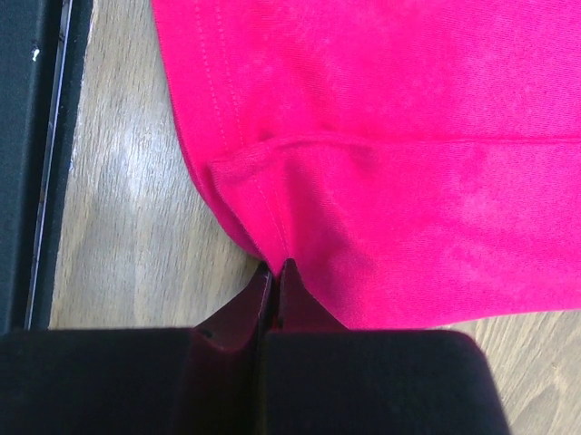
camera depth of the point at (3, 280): 5.6 inches.
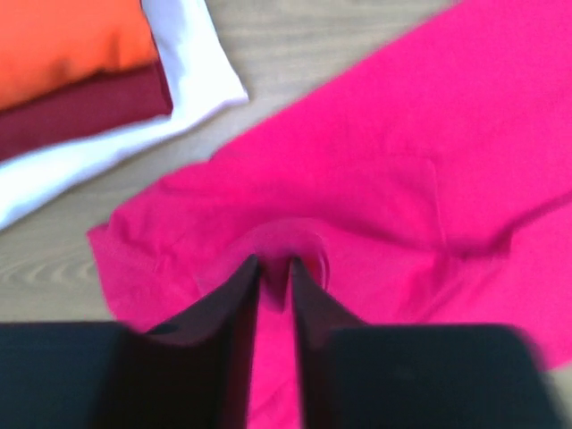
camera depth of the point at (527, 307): 9.6 inches.
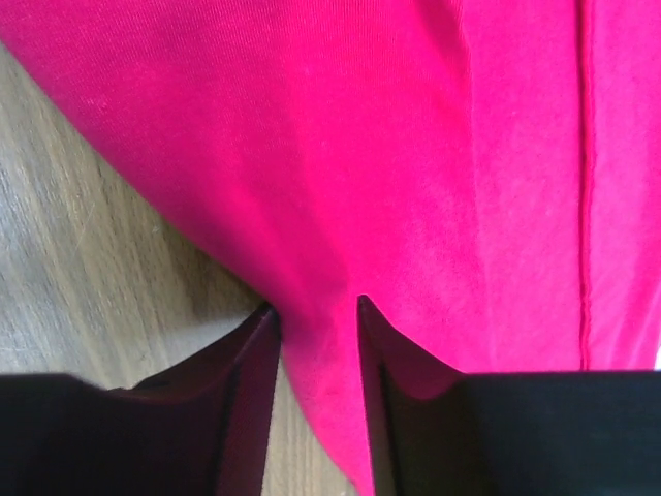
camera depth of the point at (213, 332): 5.7 inches.
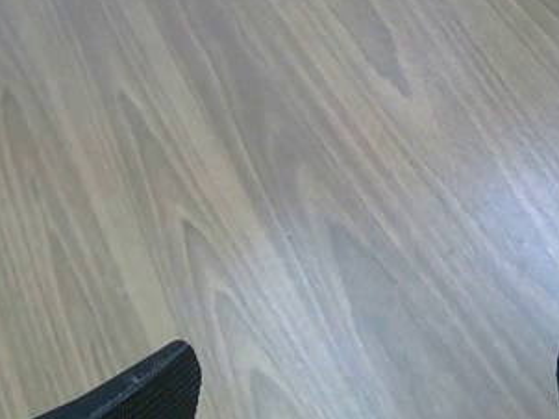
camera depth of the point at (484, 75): 13.1 inches.
